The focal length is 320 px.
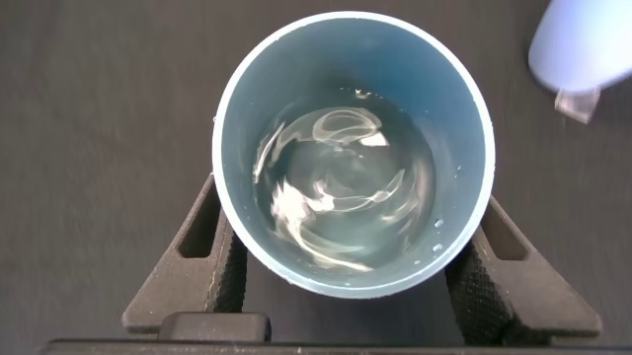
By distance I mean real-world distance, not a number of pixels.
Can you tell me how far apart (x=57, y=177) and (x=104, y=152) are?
36mm

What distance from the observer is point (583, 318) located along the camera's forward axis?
0.067 metres

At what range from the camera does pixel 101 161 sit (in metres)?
0.229

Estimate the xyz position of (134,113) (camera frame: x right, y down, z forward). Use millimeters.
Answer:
(-134, -48, 242)

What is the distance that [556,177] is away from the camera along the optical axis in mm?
202

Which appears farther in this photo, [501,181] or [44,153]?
[44,153]

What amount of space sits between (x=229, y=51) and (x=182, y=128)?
0.076 metres

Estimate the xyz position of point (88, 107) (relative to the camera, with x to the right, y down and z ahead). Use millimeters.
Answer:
(-173, -54, 247)

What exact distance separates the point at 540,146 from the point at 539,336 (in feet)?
0.613

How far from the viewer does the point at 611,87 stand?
223 millimetres

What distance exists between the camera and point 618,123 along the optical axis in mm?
212

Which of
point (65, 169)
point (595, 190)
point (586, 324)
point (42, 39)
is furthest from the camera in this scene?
point (42, 39)

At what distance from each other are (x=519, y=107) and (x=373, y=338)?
18.4 cm

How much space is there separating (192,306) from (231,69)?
0.216 m

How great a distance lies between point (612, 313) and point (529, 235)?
0.054 metres

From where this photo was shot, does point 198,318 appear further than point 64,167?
No

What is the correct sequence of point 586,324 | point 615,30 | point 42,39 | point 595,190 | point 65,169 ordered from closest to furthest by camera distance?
point 586,324 → point 615,30 → point 595,190 → point 65,169 → point 42,39

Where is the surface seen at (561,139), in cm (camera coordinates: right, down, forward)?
(16.8, -2.5, 21.1)

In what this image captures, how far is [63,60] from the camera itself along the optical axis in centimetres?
26.8

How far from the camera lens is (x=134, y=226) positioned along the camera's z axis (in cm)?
20.9

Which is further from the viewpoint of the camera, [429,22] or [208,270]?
[429,22]

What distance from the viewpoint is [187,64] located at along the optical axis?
0.841 ft

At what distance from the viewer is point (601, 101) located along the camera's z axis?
0.718 ft
